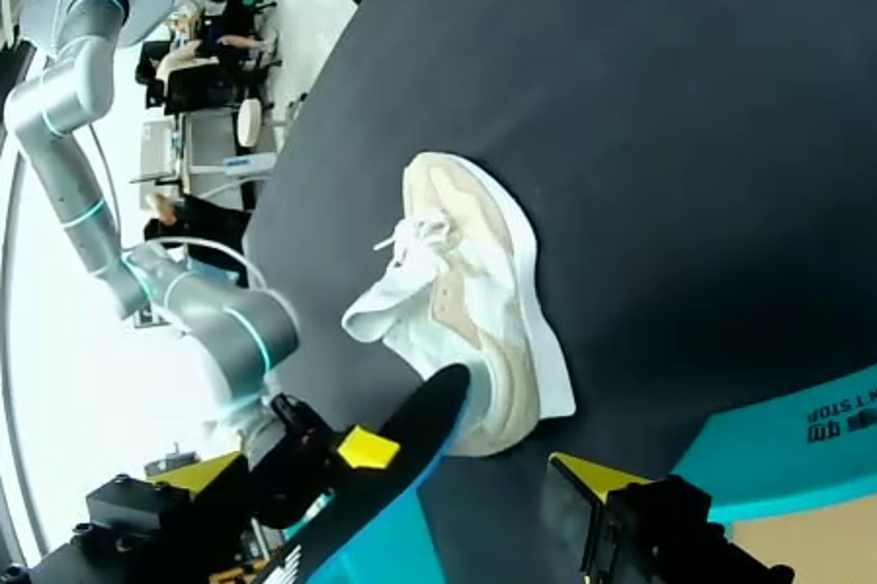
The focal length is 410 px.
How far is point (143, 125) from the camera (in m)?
3.30
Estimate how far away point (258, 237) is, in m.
1.06
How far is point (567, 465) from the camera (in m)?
0.09
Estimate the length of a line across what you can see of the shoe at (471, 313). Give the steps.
True size ~ 21.2 cm
Endpoints: (397, 228), (560, 415)
Size in pixels = sqrt((560 - 397)**2 + (415 - 228)**2) = 248 px
